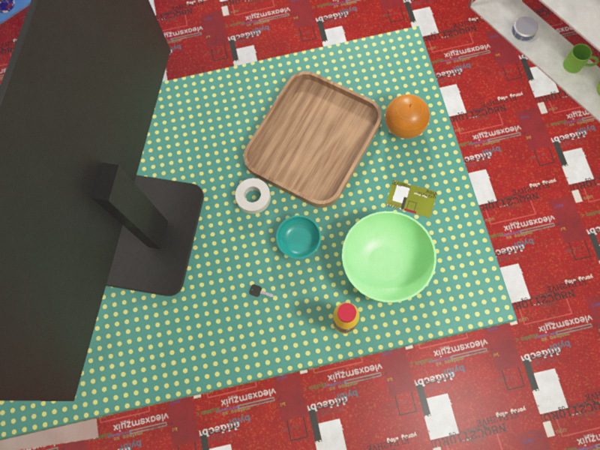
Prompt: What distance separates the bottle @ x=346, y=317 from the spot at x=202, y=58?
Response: ~150 centimeters

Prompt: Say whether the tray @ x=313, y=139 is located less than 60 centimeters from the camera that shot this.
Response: No

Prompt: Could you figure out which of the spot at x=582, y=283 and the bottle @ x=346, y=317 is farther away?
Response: The spot at x=582, y=283

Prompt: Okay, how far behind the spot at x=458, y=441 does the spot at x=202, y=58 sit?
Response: ~43 centimeters

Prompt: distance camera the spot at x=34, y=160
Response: ~66 centimeters

